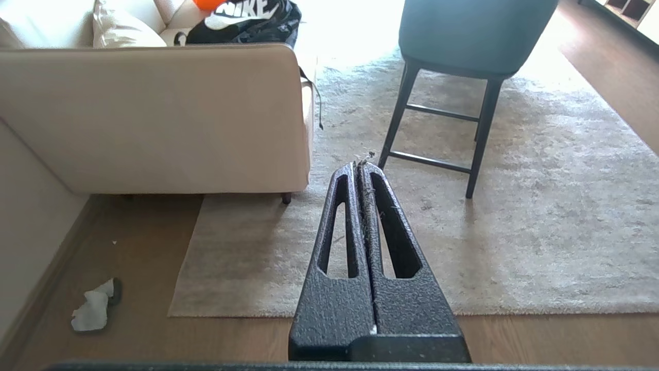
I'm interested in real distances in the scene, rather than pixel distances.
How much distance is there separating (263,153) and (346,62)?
1224mm

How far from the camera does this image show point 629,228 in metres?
1.235

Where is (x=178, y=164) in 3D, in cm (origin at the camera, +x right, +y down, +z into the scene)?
(-48.7, -8.0, 106.9)

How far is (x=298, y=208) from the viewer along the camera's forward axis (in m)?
1.304

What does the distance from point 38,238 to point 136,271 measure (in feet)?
0.995

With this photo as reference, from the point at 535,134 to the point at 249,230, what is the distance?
1.380m

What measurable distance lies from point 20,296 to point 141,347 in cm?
39.6

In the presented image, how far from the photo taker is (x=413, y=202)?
1311mm

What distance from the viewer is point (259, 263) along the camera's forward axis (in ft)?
3.780

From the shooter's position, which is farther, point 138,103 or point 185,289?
point 185,289

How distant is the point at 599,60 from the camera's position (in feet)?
6.569

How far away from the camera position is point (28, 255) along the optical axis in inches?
40.25

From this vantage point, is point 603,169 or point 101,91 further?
point 603,169

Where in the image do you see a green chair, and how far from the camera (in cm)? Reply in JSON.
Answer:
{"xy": [464, 36], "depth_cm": 89.9}

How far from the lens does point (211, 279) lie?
111.6 centimetres

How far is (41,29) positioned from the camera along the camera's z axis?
2.901 ft

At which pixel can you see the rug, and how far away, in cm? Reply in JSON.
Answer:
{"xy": [515, 241], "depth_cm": 119.0}

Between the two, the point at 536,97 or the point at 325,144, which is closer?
the point at 325,144

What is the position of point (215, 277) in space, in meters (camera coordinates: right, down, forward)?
(-0.384, 0.298, 1.118)
